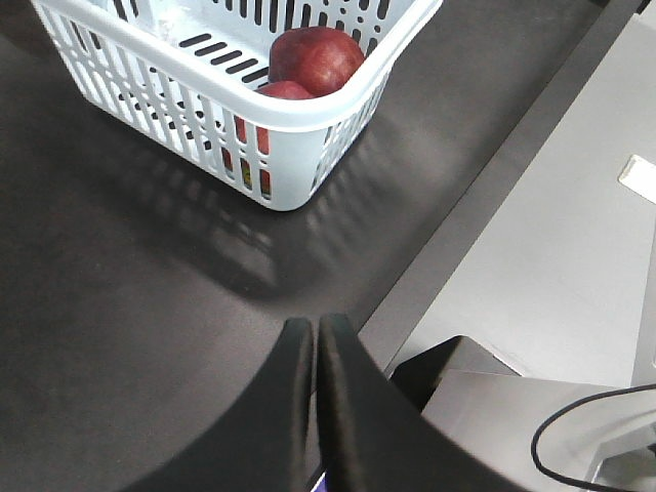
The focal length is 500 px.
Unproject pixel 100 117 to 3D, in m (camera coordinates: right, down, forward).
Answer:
(-0.185, -0.091, 0.427)

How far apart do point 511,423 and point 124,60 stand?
513 mm

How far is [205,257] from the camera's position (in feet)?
1.217

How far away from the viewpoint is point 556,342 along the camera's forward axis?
1.157 metres

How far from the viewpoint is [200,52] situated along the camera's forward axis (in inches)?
18.59

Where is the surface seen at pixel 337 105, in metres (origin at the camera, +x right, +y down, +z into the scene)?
(0.009, -0.065, 0.274)

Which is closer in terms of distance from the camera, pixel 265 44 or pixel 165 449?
pixel 165 449

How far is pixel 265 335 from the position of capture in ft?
1.140

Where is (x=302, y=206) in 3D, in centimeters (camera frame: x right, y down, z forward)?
(-1.5, -1.5, 40.3)

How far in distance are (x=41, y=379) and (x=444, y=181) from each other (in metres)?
0.327

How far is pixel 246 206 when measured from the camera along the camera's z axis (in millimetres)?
397

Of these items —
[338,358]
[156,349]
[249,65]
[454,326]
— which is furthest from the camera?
[454,326]

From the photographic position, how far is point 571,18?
0.552 metres

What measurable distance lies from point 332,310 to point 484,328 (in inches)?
35.87

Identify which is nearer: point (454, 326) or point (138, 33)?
point (138, 33)

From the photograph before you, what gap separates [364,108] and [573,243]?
1082 millimetres

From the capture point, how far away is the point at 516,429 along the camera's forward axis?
0.541 m

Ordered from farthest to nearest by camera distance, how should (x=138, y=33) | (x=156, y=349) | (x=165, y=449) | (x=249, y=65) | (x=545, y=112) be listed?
(x=249, y=65), (x=545, y=112), (x=156, y=349), (x=165, y=449), (x=138, y=33)

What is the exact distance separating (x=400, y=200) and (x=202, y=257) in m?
0.164

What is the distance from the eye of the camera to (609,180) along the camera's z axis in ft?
4.584

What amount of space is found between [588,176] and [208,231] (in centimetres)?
131.5

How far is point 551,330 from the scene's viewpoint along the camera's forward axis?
116.9 centimetres

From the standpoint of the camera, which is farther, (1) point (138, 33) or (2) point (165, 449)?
(2) point (165, 449)
